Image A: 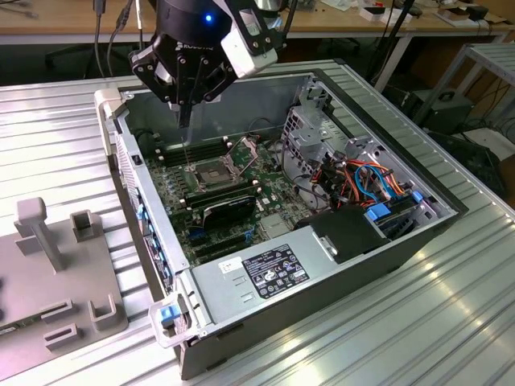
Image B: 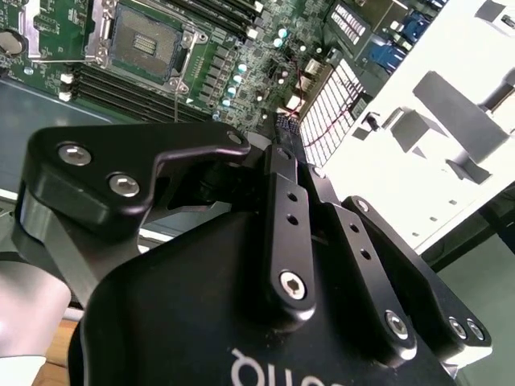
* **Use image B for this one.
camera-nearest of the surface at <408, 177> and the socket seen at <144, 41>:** the socket seen at <144, 41>
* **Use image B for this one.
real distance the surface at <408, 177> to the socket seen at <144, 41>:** 0.371 metres
